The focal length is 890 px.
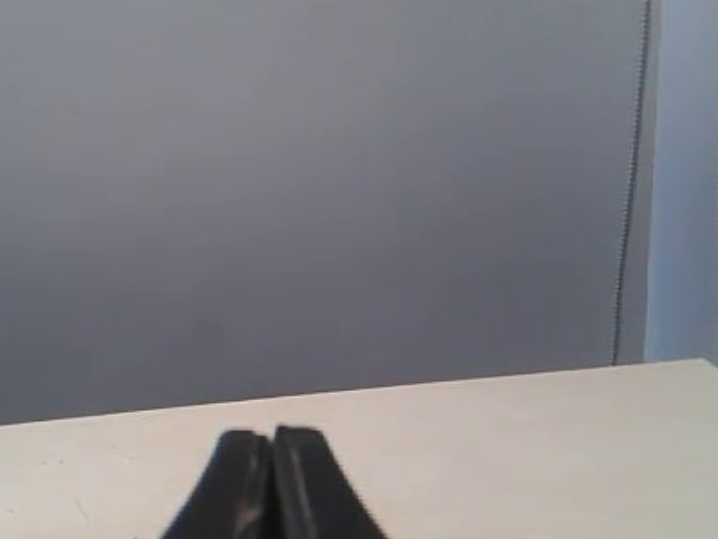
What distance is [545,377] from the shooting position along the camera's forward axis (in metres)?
0.72

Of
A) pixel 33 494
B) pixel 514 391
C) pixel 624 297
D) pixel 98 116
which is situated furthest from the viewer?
pixel 624 297

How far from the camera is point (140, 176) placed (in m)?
0.85

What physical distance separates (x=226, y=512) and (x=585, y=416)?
0.59m

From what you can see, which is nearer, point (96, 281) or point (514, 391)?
point (514, 391)

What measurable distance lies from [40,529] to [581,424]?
36.8cm

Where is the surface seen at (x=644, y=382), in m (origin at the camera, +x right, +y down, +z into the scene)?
(0.213, 0.085, 0.698)

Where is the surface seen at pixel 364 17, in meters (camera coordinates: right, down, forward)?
(0.005, -0.240, 0.850)

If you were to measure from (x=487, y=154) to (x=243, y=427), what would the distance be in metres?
0.41

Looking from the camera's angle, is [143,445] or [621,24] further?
[621,24]

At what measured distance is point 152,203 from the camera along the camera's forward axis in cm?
86.6

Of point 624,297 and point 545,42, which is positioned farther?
point 624,297

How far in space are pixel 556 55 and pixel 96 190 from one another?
471 millimetres

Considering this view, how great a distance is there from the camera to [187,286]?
0.90 meters

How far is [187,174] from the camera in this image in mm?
864

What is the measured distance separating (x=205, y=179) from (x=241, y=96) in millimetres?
89

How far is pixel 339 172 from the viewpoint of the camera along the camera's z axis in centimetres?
89.3

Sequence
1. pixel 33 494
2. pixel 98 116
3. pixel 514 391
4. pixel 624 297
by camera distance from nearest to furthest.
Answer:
1. pixel 33 494
2. pixel 514 391
3. pixel 98 116
4. pixel 624 297

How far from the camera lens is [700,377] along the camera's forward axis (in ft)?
2.31

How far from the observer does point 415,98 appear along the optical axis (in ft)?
2.90

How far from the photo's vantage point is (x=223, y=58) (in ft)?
2.74

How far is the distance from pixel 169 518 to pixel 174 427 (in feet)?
0.40

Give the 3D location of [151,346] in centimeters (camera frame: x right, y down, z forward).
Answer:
(-21.6, 8.0, 91.3)
